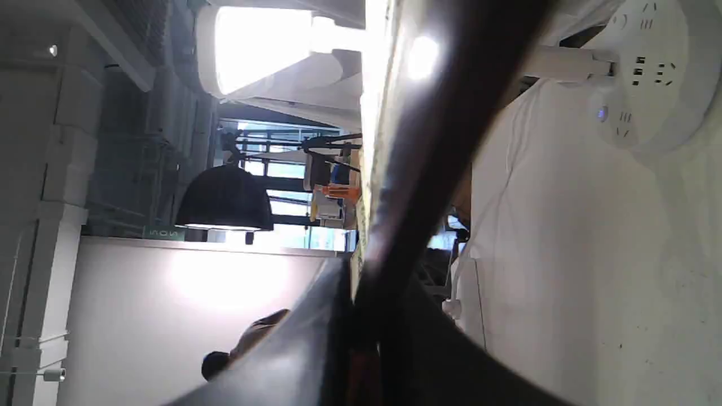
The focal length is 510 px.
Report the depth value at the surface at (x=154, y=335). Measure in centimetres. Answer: approx. 390.4 centimetres
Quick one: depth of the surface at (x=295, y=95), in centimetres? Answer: approx. 290.8 centimetres
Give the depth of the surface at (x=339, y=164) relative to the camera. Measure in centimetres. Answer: approx. 338.1 centimetres
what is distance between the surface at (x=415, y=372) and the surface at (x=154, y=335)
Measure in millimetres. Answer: approx. 4328 millimetres
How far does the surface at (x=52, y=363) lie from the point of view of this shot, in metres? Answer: approx. 3.642 metres
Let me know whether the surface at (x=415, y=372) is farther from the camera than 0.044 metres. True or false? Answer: true
